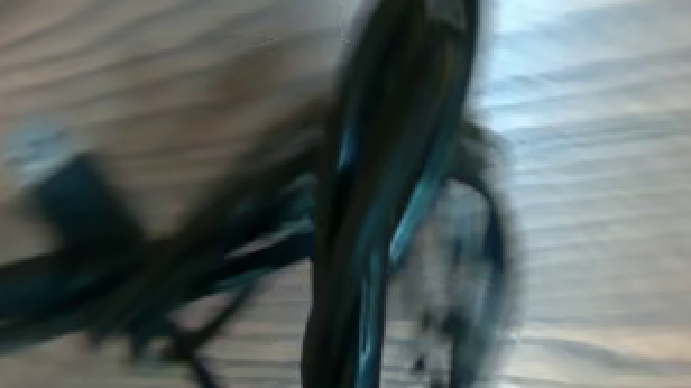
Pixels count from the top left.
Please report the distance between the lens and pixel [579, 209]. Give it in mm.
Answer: 252 millimetres.
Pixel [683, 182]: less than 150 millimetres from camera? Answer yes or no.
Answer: No.
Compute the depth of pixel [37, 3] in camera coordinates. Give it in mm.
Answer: 236 millimetres.
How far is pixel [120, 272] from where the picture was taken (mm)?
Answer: 249 millimetres.
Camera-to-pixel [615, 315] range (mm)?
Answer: 257 millimetres.
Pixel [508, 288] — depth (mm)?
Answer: 255 millimetres.
